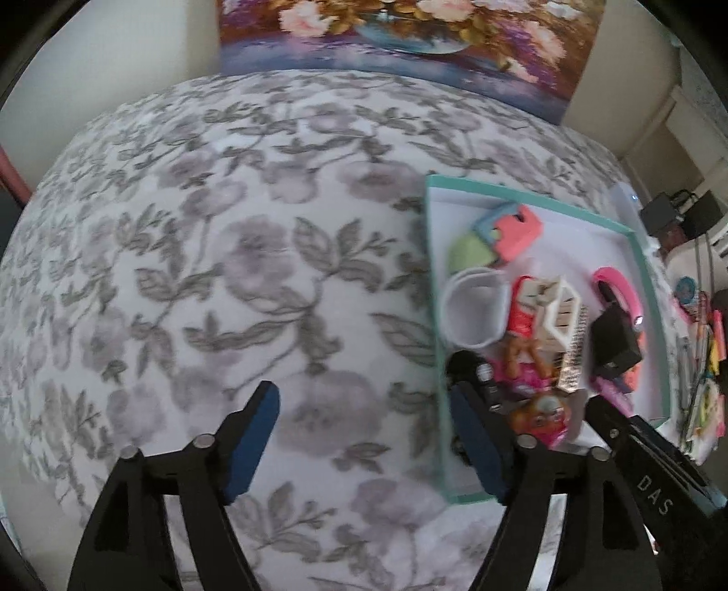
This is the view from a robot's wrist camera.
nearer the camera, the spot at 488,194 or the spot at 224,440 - The spot at 224,440
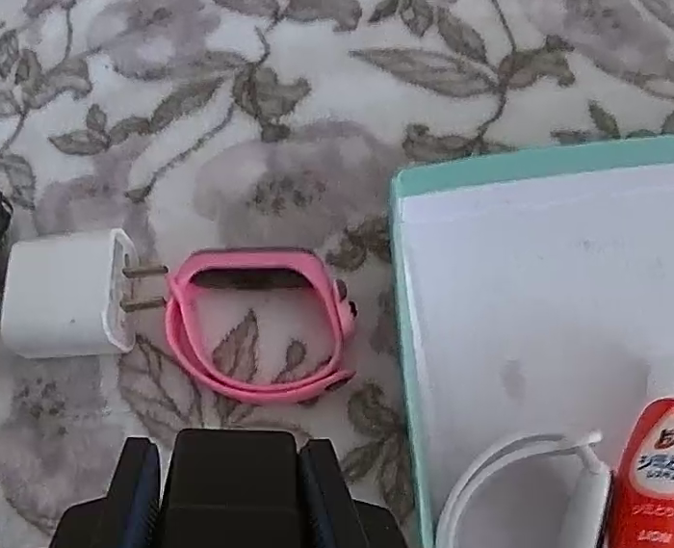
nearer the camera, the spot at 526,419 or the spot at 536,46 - The spot at 526,419
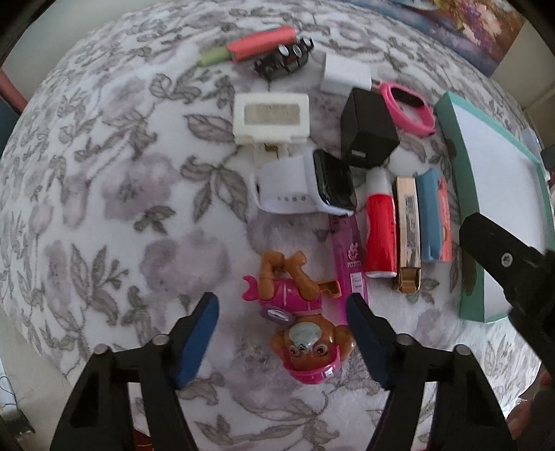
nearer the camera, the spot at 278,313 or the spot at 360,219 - The spot at 278,313
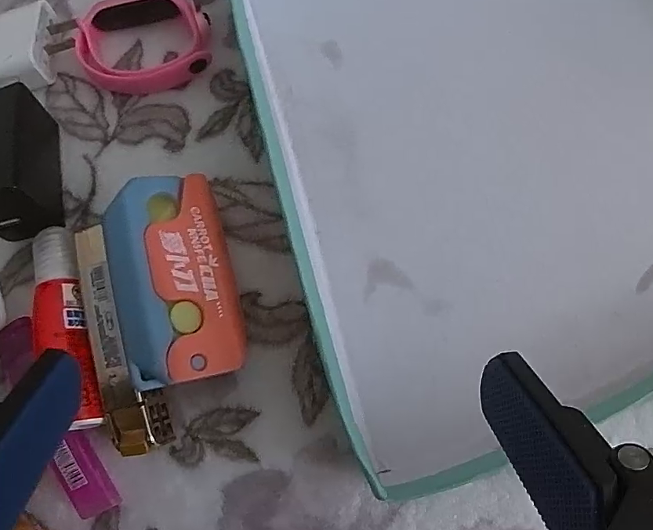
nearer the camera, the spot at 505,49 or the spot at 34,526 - The spot at 34,526
